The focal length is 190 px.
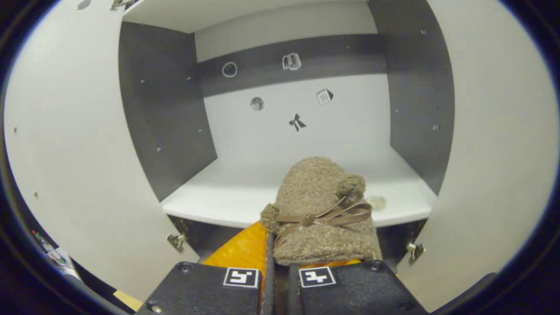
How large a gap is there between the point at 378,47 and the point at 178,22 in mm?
496

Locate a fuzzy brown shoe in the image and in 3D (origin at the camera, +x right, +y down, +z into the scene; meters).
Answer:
(322, 209), at (0.025, 0.036, 0.105)

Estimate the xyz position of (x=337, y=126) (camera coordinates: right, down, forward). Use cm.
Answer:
(14.4, -8.5, 44.7)

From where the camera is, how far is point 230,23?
36.7 centimetres

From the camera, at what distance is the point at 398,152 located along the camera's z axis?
0.37 meters

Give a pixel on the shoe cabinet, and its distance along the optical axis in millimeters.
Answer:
(289, 104), 447 millimeters

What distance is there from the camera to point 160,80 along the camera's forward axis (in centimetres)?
30.9

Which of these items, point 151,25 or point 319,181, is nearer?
point 319,181

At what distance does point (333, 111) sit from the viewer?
433 mm

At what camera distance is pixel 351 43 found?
346mm

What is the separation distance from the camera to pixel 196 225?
38.9 cm

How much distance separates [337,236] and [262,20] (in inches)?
20.63

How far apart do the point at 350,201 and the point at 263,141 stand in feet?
1.34

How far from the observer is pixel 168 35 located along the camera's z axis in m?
0.29

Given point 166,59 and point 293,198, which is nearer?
point 293,198

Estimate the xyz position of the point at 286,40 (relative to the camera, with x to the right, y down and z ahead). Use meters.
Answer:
(0.016, -0.322, 0.375)

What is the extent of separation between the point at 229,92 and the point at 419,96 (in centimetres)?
43.7

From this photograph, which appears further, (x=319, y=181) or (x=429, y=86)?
(x=429, y=86)

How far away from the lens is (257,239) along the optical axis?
106mm
